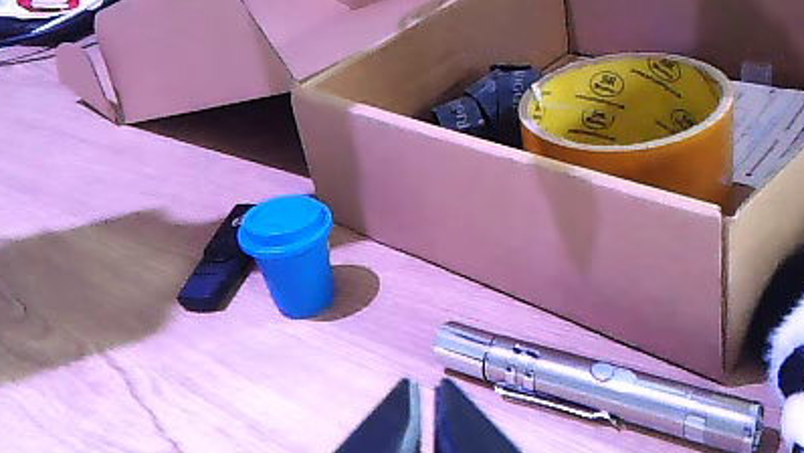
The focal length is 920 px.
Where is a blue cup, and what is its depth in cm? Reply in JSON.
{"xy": [283, 231], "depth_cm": 35.3}
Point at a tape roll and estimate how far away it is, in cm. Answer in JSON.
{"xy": [637, 118], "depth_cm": 42.2}
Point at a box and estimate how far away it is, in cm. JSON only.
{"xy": [655, 269], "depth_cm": 29.7}
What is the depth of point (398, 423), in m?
0.113
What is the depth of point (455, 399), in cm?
12.2
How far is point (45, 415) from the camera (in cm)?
35.0
